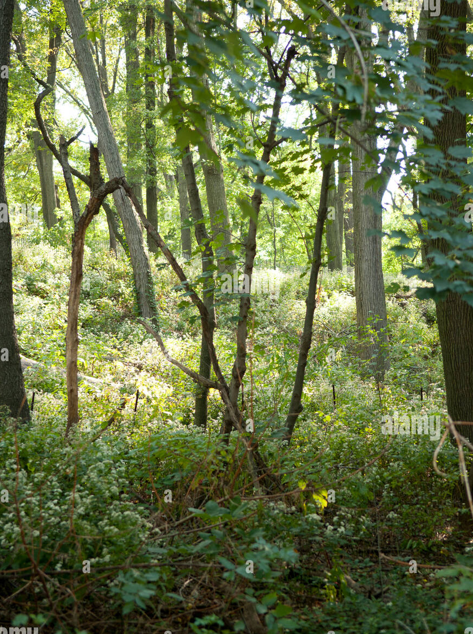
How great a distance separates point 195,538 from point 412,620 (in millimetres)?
1407

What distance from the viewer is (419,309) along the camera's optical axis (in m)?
15.0

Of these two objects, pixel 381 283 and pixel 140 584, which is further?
pixel 381 283

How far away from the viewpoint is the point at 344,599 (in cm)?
320

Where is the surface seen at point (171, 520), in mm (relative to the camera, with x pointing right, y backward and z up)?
(-516, -4171, -1610)

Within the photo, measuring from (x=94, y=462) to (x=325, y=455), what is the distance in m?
2.04

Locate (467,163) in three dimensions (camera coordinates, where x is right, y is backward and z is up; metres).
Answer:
(1.28, -2.84, 0.85)

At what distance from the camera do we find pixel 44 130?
7.14 metres

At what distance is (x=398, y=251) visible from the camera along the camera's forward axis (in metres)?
2.59

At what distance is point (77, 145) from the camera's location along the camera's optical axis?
23740 millimetres

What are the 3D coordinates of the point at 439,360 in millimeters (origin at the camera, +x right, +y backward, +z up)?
(4289, -10918, -913)

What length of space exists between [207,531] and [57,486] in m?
1.23

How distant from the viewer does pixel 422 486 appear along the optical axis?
484 cm

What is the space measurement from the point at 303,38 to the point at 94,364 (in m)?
6.98

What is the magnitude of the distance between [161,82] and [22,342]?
20.2 feet

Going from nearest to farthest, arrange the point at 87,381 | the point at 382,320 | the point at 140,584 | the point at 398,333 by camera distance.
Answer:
the point at 140,584 < the point at 87,381 < the point at 382,320 < the point at 398,333

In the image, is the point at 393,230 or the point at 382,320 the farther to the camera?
the point at 382,320

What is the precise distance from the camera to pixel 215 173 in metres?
11.8

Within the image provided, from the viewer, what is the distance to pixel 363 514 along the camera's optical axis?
14.9 feet

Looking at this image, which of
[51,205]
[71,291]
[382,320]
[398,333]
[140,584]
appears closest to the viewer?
[140,584]

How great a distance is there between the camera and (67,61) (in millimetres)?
20315

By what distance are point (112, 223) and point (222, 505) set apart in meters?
14.0

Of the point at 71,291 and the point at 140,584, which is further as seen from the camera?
the point at 71,291
